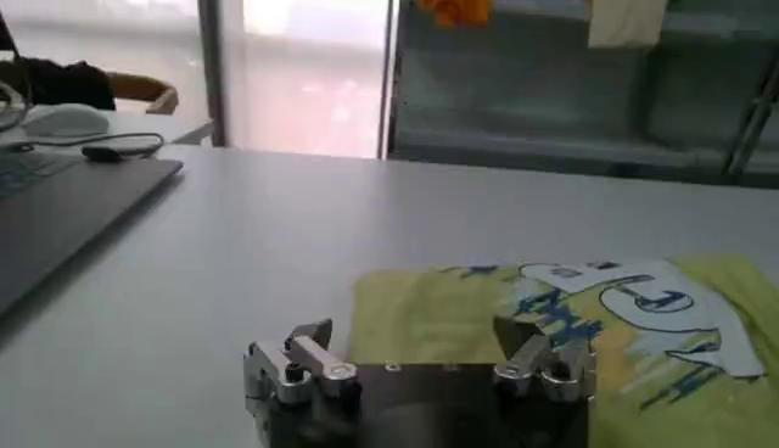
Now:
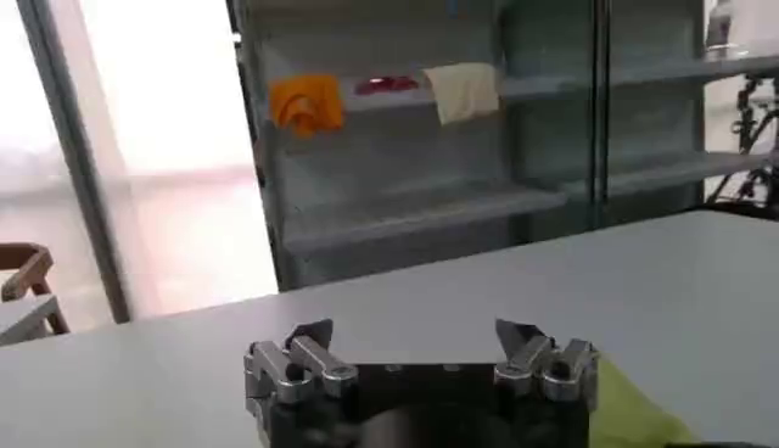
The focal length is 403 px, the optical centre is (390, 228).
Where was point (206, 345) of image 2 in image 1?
[368, 183]
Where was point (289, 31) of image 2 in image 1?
out of view
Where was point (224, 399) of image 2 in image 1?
[403, 224]
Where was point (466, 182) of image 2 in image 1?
[579, 120]
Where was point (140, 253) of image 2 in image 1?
[245, 113]
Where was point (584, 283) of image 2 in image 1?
[743, 227]
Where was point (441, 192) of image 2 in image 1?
[552, 124]
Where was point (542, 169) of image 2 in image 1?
[667, 127]
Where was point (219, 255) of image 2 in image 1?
[315, 133]
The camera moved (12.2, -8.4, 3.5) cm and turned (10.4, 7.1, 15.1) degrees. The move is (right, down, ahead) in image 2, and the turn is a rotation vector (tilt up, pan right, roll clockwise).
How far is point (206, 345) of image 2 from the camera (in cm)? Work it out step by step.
Match in image 1: (368, 183)
Lens distortion: small
Corrected for the turn = (368, 183) rotated by (-10.4, -7.1, -15.1) degrees = (316, 270)
Shift in x = 316 − 206 = 110 px
Pixels from centre = 316 − 390 = -74 px
Depth = (focal length × move right − pixels from centre × move ahead) ÷ shift = (403 × 12.2 − (-74) × 3.5) ÷ 110 = (4916.6 − (-259)) ÷ 110 = 5175.6 ÷ 110 = 47.1 cm
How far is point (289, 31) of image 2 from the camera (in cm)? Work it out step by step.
Match in image 1: out of view, so can't triangulate
Depth by eye ≈ 134.9 cm
